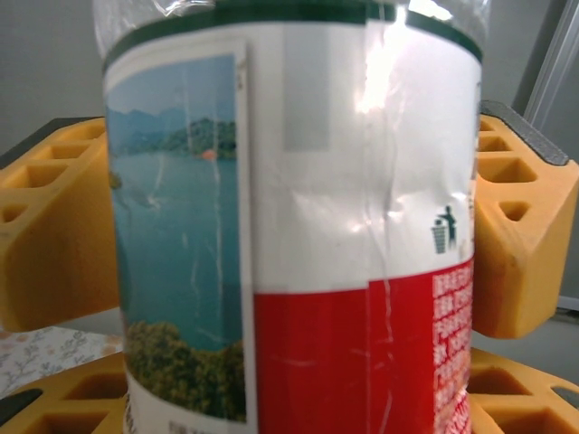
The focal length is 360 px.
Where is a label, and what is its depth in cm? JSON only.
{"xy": [362, 181], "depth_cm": 4.9}
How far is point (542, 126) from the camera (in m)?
0.65
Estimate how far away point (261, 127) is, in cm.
4.7
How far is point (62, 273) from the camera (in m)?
0.07
